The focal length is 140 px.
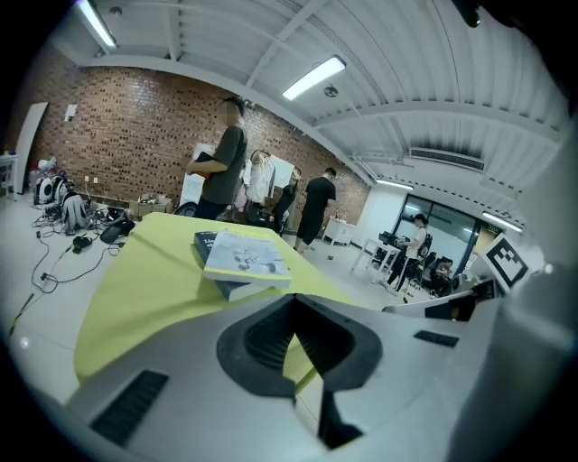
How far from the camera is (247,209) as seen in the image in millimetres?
2361

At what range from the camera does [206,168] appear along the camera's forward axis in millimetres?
728

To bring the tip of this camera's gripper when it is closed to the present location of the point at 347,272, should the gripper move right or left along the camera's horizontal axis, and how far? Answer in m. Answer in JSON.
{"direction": "right", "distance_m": 1.078}

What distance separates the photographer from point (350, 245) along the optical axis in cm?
477.7

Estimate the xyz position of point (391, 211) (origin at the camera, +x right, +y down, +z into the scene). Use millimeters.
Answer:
(3671, -639, 4270)

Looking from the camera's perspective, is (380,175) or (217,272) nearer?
(217,272)

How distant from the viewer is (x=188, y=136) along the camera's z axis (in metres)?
1.67

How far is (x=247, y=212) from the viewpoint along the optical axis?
2.28 metres

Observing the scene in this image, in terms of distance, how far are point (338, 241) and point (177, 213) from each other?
12.907 ft

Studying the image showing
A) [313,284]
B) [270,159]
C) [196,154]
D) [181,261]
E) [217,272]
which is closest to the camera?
[217,272]

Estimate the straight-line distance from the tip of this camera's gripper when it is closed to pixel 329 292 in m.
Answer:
0.34

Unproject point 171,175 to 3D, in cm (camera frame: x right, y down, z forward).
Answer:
(-198.2, -89.7, 176.0)

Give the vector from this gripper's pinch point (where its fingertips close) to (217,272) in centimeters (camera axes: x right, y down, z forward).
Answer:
(-14.7, 2.9, 12.6)

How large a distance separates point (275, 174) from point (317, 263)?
1.78 m

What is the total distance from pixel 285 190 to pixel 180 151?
75.33 inches

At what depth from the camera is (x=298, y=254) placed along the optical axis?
59.2 cm

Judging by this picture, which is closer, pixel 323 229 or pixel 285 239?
pixel 285 239

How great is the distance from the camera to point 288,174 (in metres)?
2.48

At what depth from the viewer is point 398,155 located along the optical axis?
2.39 m

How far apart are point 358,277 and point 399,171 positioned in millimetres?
3557

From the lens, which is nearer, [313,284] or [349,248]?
[313,284]

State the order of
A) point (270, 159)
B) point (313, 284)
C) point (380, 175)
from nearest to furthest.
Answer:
point (313, 284), point (270, 159), point (380, 175)

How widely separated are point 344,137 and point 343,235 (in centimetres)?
273.6

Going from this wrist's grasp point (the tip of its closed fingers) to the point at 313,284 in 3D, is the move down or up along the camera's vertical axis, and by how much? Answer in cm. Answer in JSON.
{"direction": "down", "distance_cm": 12.3}

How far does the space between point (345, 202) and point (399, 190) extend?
2.23m

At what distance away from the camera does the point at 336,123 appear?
2.26m

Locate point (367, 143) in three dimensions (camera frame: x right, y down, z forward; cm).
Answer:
(189.1, -210.3, 277.6)
